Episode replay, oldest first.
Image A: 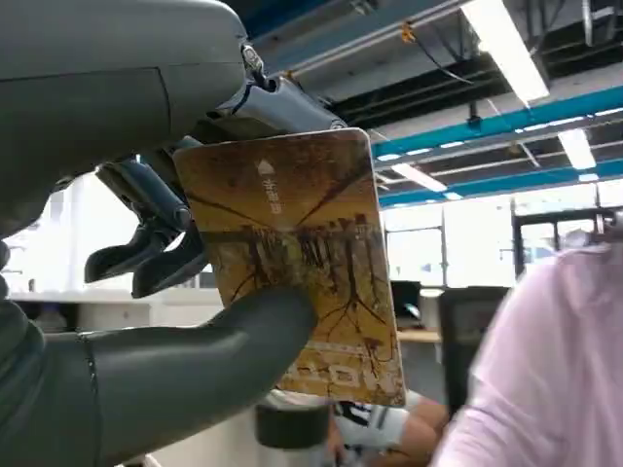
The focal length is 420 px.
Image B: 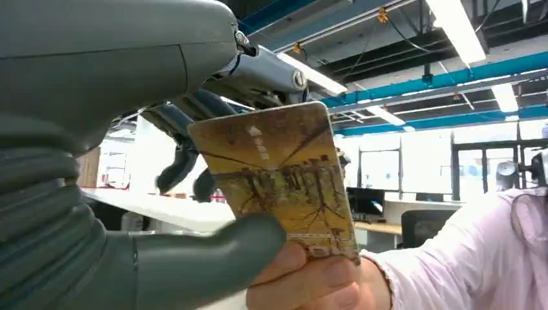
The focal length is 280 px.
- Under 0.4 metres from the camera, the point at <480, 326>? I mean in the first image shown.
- no
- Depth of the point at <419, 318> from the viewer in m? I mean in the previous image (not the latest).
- I'd estimate 3.04 metres.
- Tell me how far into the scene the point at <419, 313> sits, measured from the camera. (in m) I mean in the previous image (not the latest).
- Roughly 3.06 metres.
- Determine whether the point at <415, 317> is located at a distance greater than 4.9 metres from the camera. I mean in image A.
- no
